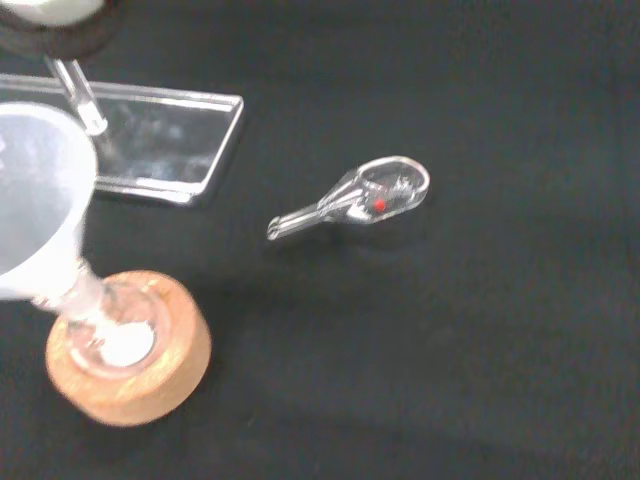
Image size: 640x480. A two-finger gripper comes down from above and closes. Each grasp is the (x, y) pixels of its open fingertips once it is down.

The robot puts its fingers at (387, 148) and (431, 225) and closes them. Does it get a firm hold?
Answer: Yes

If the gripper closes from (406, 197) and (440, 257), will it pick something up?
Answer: No

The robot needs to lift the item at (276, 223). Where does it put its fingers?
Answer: [[342, 172], [374, 234]]

